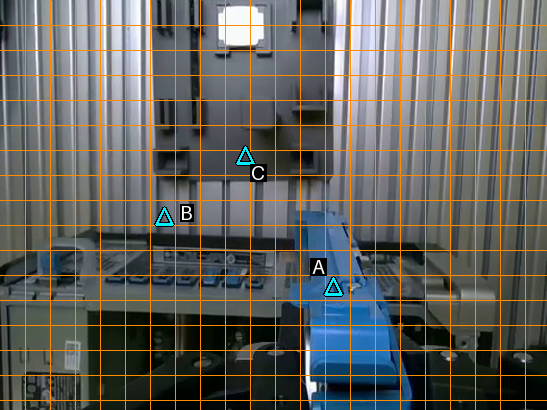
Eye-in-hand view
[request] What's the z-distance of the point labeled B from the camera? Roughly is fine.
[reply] 532 millimetres
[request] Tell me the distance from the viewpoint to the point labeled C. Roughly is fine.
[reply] 514 millimetres
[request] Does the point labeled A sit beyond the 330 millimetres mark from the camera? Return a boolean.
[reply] False
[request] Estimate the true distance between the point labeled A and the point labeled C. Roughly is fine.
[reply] 387 millimetres
